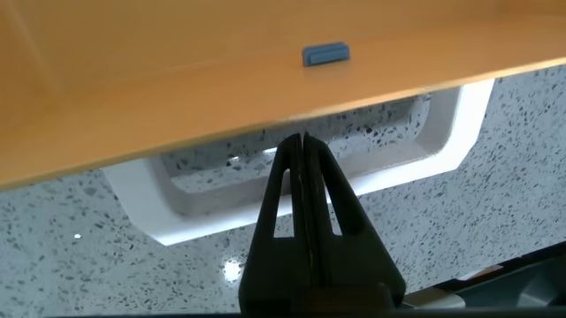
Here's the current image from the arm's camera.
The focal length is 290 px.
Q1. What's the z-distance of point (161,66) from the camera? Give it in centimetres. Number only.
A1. 11.4

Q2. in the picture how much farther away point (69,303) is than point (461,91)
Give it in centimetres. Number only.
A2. 5.3

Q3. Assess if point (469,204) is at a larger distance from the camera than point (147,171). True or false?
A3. true

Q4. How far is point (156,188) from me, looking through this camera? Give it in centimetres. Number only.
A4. 10.6

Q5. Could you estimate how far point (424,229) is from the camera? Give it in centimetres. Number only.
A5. 20.7

